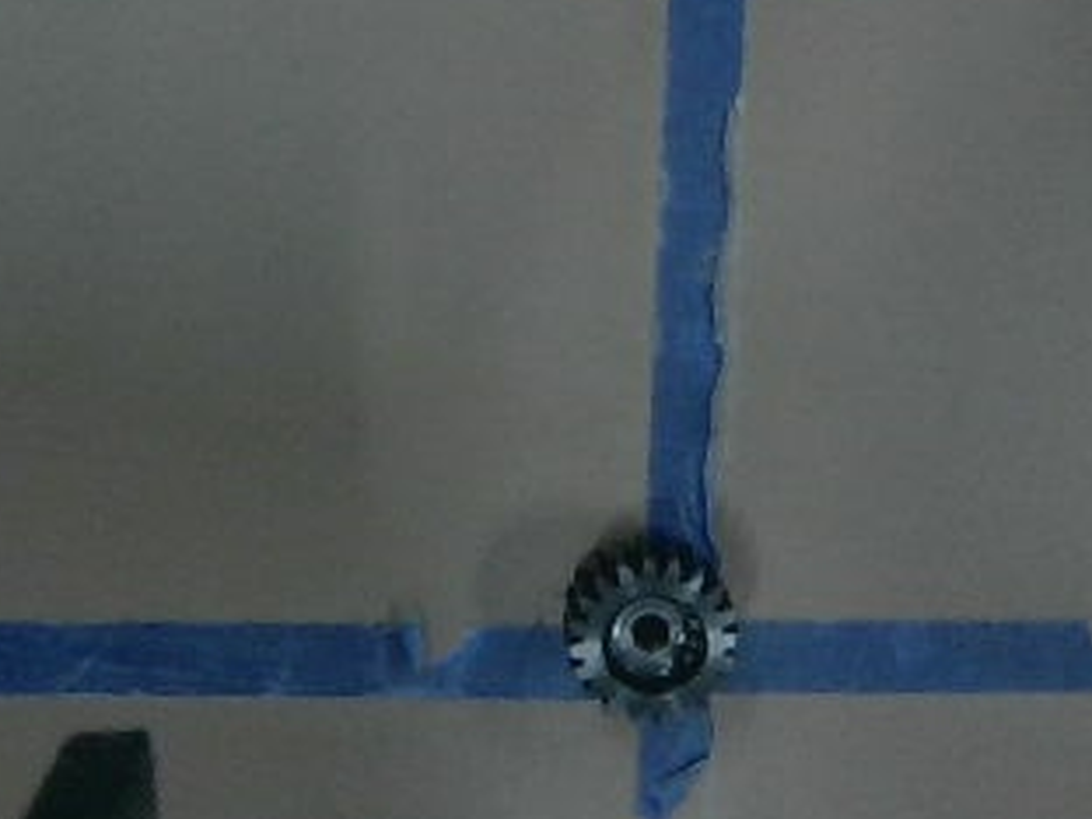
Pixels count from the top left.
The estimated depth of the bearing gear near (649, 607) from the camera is 8.1 inches.
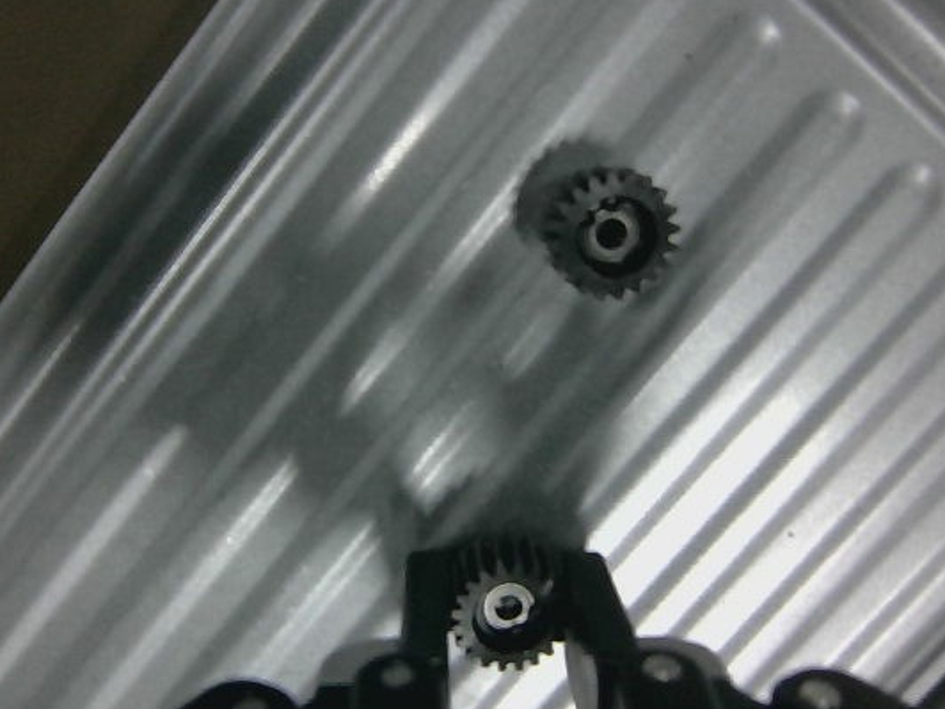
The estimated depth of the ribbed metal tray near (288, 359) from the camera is 5.7 inches.
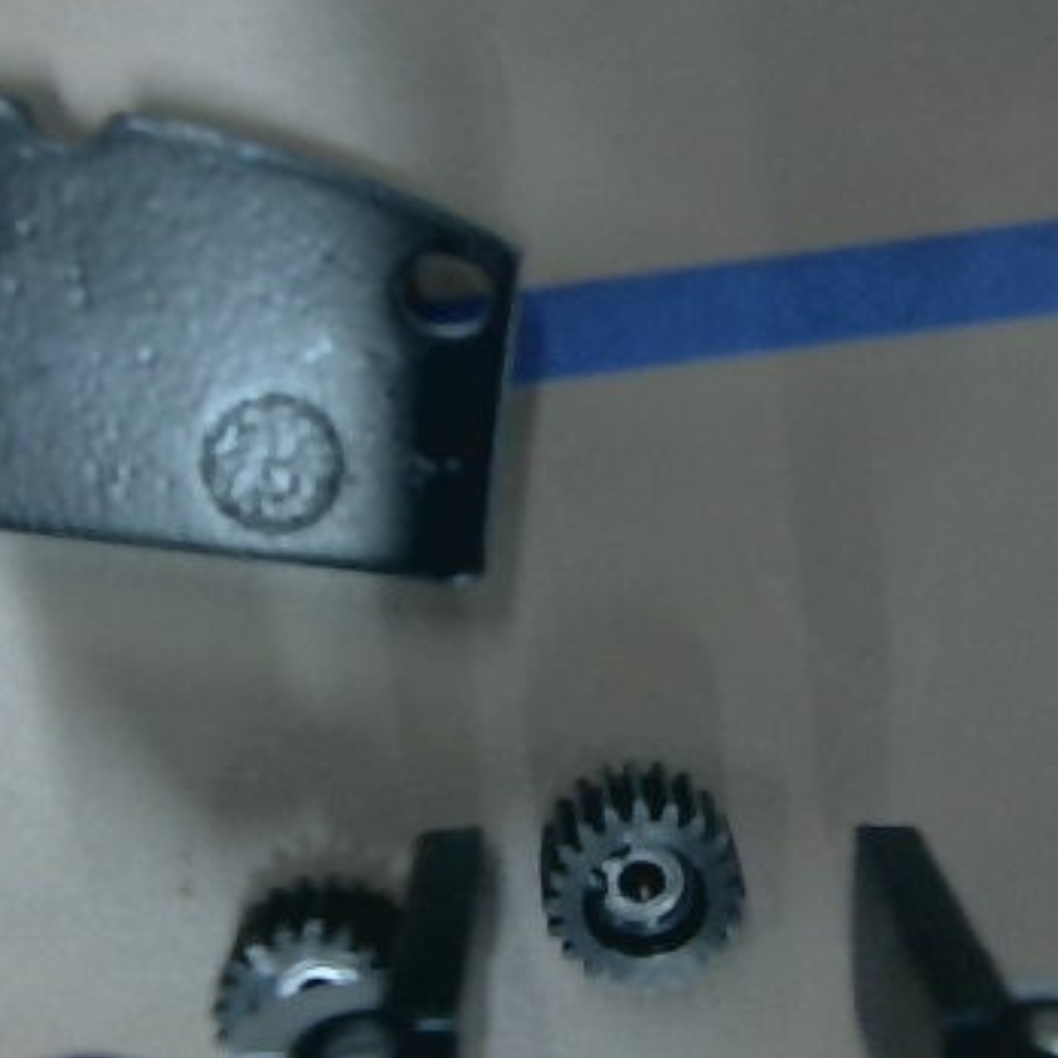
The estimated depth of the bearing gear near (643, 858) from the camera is 6.0 inches.
